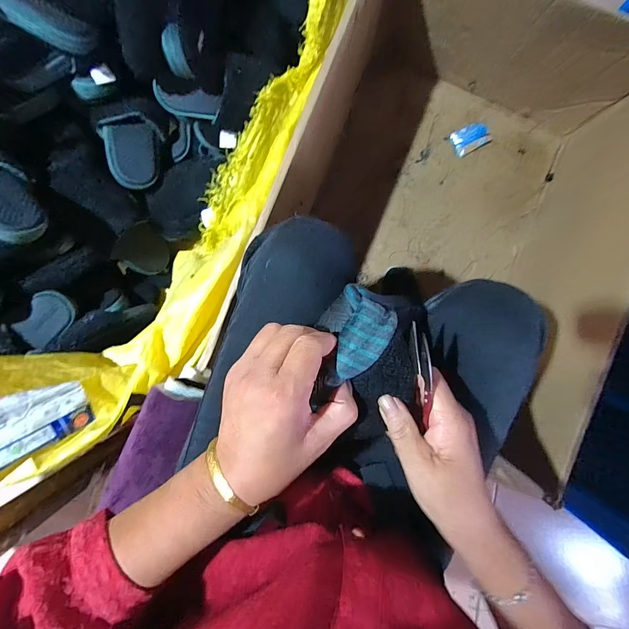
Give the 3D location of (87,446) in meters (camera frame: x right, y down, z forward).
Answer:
(-0.284, 0.165, 0.418)

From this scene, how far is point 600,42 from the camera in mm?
506

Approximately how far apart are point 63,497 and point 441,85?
1.009 m

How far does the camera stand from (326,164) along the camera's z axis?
2.317 feet

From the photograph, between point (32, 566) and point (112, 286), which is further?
point (112, 286)

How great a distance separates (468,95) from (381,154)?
0.751ft

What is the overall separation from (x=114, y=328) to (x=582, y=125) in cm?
99.3

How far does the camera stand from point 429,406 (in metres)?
0.238

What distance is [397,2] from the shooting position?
0.624 meters

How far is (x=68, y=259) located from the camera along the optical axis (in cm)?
55.8

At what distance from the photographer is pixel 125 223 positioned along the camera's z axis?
22.21 inches

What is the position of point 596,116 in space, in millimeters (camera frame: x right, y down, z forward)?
(548, -386, 647)

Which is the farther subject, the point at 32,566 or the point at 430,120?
the point at 430,120

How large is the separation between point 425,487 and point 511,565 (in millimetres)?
72

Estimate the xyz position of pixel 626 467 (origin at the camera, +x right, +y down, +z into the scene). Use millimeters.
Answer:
(432, 213, 464)

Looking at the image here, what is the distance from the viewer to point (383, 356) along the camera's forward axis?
238mm

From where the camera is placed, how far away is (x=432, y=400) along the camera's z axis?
0.774ft

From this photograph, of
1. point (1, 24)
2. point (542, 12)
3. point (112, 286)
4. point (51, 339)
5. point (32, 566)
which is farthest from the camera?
point (112, 286)

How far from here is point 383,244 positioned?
71.8 centimetres

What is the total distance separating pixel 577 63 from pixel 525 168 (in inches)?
7.73

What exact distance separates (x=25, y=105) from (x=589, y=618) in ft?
6.952

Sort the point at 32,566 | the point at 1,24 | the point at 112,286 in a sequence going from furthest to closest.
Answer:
the point at 112,286, the point at 1,24, the point at 32,566

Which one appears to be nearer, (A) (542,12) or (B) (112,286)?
(A) (542,12)
